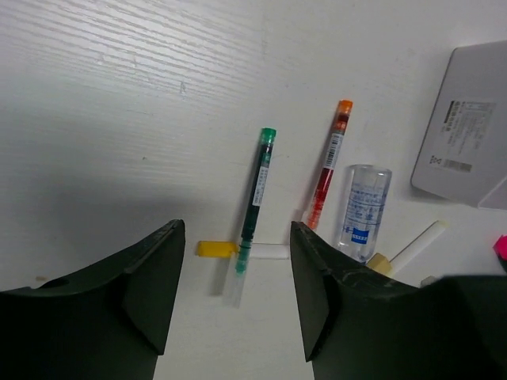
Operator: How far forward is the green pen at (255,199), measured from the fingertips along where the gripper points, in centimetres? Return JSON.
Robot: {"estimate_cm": 6.4}
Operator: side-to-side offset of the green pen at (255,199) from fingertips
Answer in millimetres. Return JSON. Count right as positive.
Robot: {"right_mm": 11}
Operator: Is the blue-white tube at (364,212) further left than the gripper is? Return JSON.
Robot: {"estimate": false}
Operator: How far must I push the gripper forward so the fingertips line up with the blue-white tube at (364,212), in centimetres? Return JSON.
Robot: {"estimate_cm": 8.0}
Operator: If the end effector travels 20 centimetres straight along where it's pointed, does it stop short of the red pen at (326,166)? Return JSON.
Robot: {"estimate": false}
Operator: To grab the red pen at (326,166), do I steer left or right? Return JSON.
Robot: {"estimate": "right"}
